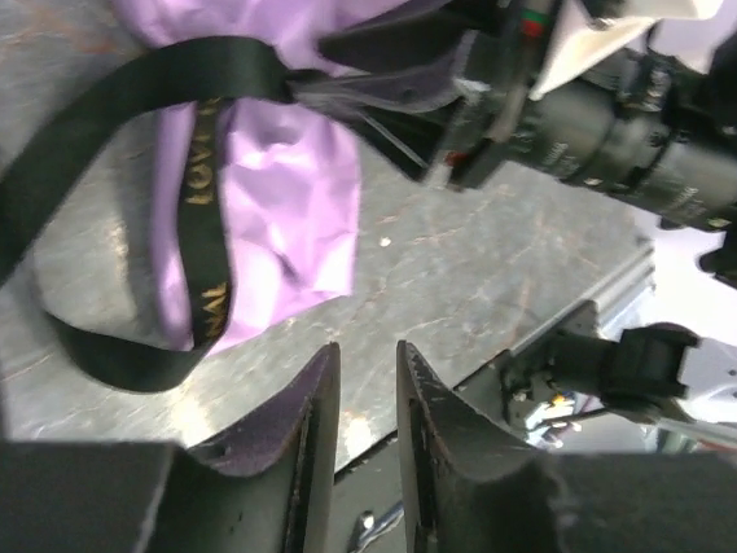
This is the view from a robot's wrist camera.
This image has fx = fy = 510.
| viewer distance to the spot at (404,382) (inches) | 4.5 |
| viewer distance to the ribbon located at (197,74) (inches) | 8.7 |
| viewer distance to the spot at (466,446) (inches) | 2.9 |
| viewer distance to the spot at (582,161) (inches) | 8.2 |
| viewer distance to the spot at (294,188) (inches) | 10.4 |
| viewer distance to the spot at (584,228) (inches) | 23.6 |
